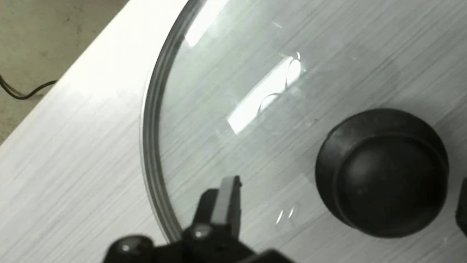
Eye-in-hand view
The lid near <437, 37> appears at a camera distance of 19.9 cm.
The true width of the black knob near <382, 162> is 5.6 cm.
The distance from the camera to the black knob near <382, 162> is 16.4 cm.
